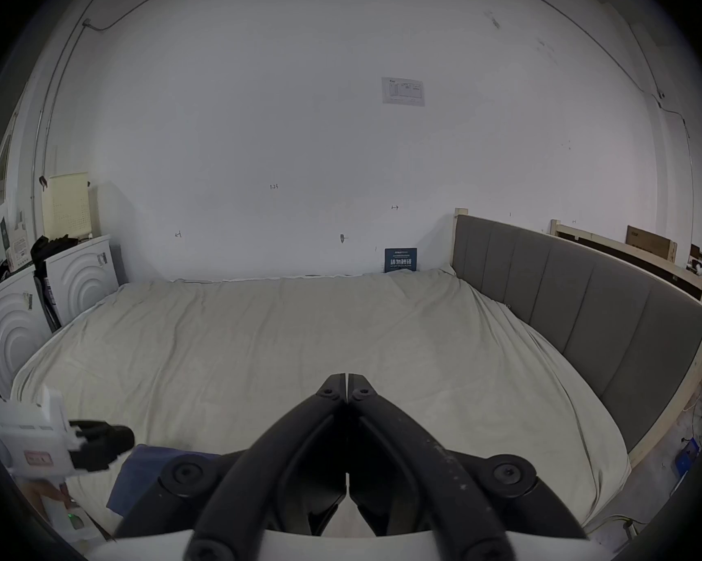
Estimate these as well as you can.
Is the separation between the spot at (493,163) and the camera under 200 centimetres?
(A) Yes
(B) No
(A) Yes
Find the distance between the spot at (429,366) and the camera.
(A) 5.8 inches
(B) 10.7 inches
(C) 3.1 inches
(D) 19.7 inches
(D) 19.7 inches
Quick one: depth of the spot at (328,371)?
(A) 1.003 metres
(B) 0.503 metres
(B) 0.503 metres
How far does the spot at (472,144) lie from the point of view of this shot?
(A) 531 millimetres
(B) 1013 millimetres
(B) 1013 millimetres
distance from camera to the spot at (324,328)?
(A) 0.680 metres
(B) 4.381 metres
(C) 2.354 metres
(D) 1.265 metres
(A) 0.680 metres
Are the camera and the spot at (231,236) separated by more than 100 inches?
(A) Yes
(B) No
(B) No
